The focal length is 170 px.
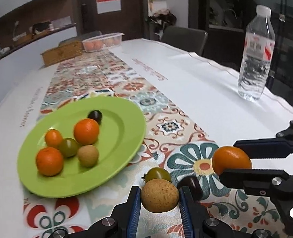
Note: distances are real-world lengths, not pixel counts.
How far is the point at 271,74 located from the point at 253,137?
122.3 centimetres

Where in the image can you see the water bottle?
[256, 55]

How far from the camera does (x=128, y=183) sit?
179mm

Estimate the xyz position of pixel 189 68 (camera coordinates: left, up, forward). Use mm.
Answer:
(-133, 166, 498)

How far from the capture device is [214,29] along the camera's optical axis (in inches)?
71.02

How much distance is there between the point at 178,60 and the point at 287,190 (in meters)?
0.563

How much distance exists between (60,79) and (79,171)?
47.5cm

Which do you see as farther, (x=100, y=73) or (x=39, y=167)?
(x=100, y=73)

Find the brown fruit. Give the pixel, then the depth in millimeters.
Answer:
(160, 195), 103 millimeters

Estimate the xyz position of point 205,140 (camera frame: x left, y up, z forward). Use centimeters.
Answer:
(-8.6, -2.9, 22.7)

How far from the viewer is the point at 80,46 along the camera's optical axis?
2.890 ft

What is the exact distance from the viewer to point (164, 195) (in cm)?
10.3

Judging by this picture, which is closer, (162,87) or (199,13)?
(162,87)

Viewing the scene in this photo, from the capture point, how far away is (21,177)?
17.1cm

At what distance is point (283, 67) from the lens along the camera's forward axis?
90.9 centimetres

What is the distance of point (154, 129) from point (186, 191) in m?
0.154

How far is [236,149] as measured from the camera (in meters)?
0.122

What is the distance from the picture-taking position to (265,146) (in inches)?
4.48

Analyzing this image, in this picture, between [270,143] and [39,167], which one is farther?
[39,167]
